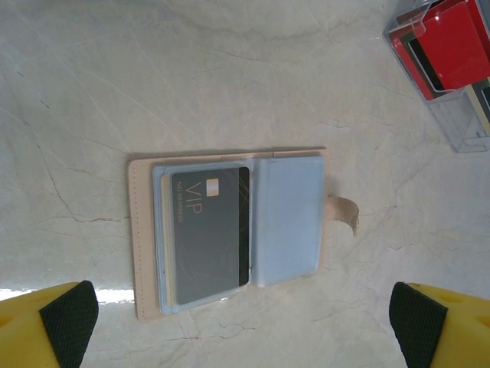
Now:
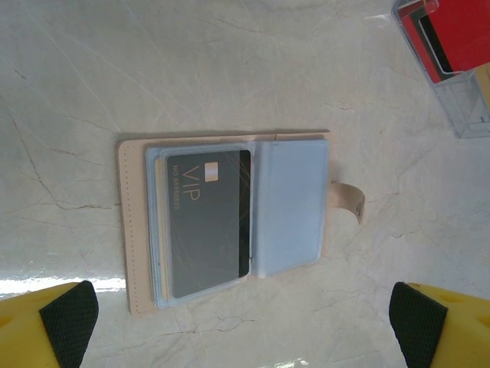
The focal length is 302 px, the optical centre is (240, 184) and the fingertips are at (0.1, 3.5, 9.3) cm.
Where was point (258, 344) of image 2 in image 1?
[259, 352]
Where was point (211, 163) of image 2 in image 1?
[212, 180]
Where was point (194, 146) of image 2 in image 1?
[197, 164]
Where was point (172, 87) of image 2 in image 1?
[177, 111]
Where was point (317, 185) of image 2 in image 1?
[313, 199]
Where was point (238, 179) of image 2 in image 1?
[237, 193]
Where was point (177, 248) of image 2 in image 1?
[181, 258]
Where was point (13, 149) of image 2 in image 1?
[37, 169]
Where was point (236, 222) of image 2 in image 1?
[236, 234]
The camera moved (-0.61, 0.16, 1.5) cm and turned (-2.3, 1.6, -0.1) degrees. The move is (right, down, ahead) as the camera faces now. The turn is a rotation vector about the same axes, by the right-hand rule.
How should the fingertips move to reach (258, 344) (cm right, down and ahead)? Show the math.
Same point in image 1: (259, 352)
Lens distortion: small
With the camera's turn undone = (259, 352) rotated by (2.3, -1.6, 0.1) degrees = (250, 336)
Disparity in x = 250 − 258 = -8 px, too small to triangulate
Depth by eye ≈ 24.2 cm
Right of the camera = (x − centre x) × depth ÷ focal length = (258 − 240) × 24.2 ÷ 302 = 1.4 cm
Down from the camera = (y − centre y) × depth ÷ focal length = (344 − 184) × 24.2 ÷ 302 = 12.8 cm
Offset = (right, down, depth) − fingertips = (1.4, 12.8, 24.2) − (0.1, 3.5, 9.3) = (1.3, 9.3, 14.9) cm
Is that point where the fingertips would close? no
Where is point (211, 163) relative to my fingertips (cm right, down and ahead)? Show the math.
Same point in image 1: (212, 180)
Lens distortion: small
With the camera's turn undone = (212, 180) rotated by (2.3, -1.6, 0.1) degrees = (203, 168)
Disparity in x = 203 − 211 = -8 px, too small to triangulate
Depth by eye ≈ 17.4 cm
Right of the camera = (x − centre x) × depth ÷ focal length = (211 − 240) × 17.4 ÷ 302 = -1.7 cm
Down from the camera = (y − centre y) × depth ÷ focal length = (163 − 184) × 17.4 ÷ 302 = -1.2 cm
Offset = (right, down, depth) − fingertips = (-1.7, -1.2, 17.4) − (0.1, 3.5, 9.3) = (-1.8, -4.7, 8.1) cm
Is that point where the fingertips would close? no
